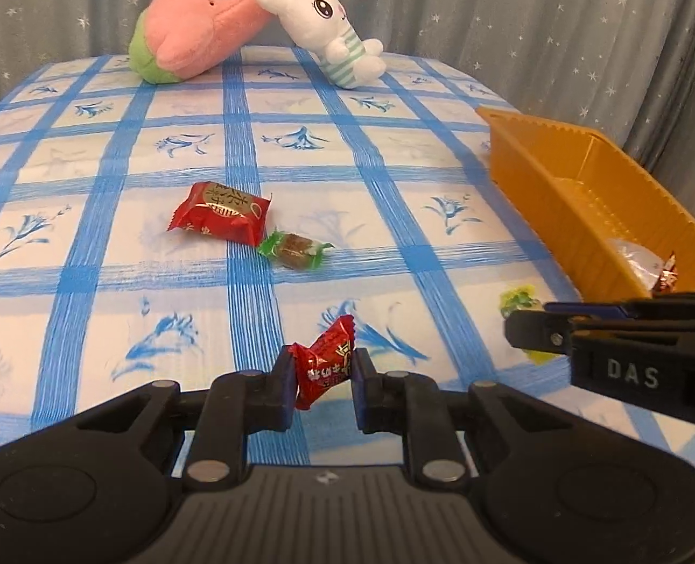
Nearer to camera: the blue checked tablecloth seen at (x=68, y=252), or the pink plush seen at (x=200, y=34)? blue checked tablecloth
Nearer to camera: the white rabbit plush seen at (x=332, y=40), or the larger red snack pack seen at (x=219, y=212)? larger red snack pack
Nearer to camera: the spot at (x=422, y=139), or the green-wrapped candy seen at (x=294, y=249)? green-wrapped candy seen at (x=294, y=249)
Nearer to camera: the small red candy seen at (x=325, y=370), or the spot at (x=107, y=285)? small red candy seen at (x=325, y=370)
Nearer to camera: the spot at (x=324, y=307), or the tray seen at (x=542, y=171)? spot at (x=324, y=307)
